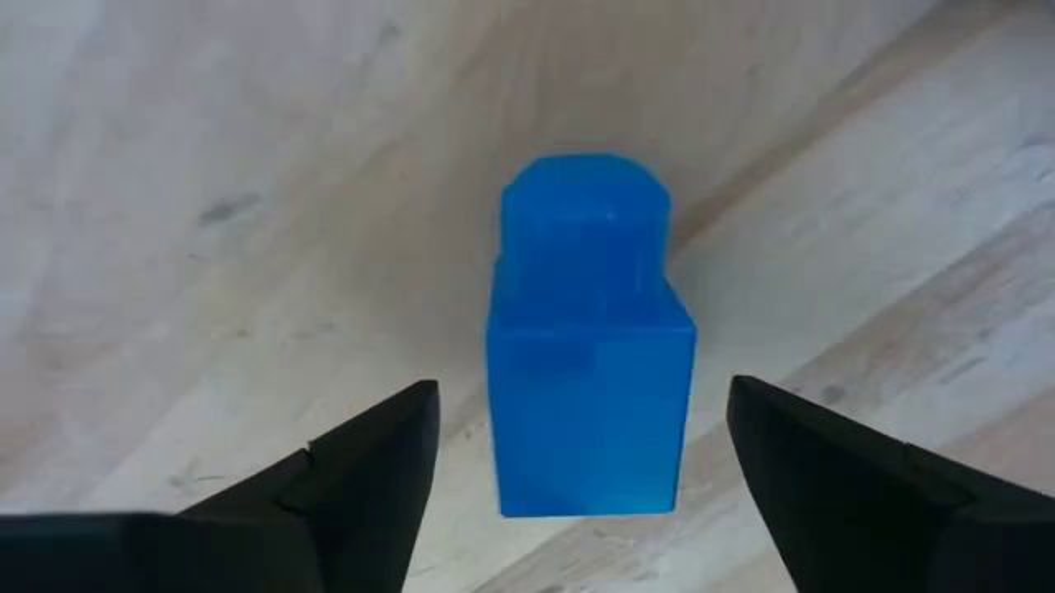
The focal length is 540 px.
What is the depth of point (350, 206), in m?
0.103
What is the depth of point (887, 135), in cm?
9.6
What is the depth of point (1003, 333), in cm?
11.5
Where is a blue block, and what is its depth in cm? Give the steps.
Position in the image: (587, 345)
Endpoints: (485, 337), (696, 333)
Size in pixels = √((696 - 485)² + (337 - 333)²) = 211 px
True size ≈ 3.0 cm
Depth = focal length · true size / size in pixels = 540 · 3.0 / 211 = 7.7 cm
